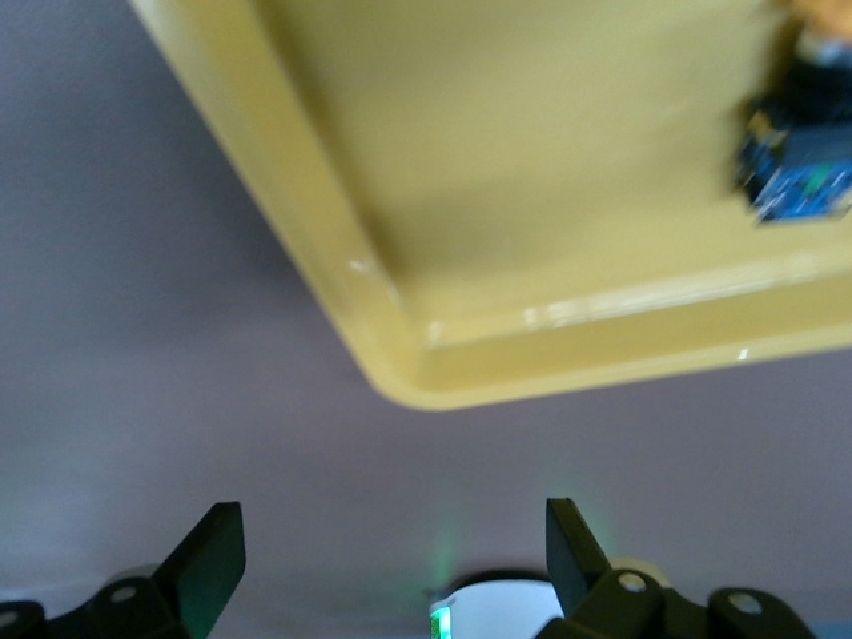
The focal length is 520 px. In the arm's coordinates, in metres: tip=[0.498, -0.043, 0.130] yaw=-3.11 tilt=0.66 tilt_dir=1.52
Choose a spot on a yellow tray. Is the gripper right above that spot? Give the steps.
Yellow tray: at (493, 180)
Going straight down, the gripper lands at: (420, 255)
Gap right in the picture: about 0.033 m
Gap up in the picture: about 0.042 m
Picture right, in the arm's axes = (cos(yaw), sin(yaw)) = (cos(-3.11), sin(-3.11)) = (-1.000, -0.032)
Picture up, in the arm's axes = (-sin(yaw), cos(yaw)) = (0.032, -1.000)
Move = gap right * picture right + gap up * picture up = 0.033 * (-1.000, -0.032) + 0.042 * (0.032, -1.000) = (-0.032, -0.043) m
Goal = tip + move = (0.498, -0.043) + (-0.032, -0.043) = (0.466, -0.086) m
Length of the move = sqrt((-0.032)^2 + (-0.043)^2) = 0.054 m
Lined up (within 0.02 m)? 0.054 >= 0.02, so no
